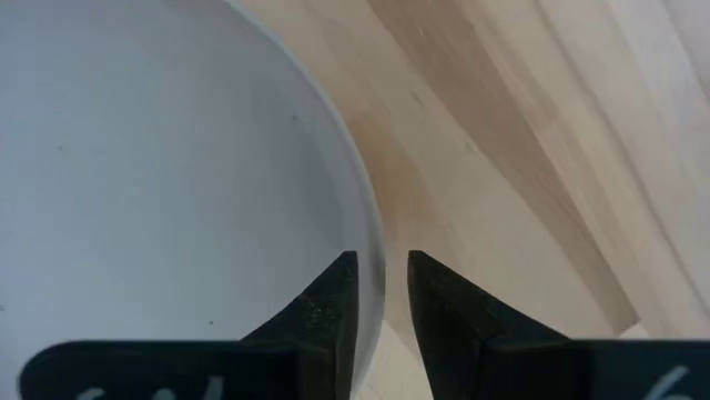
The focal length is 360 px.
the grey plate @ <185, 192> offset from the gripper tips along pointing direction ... 3.2 centimetres.
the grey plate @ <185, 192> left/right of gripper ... Left.
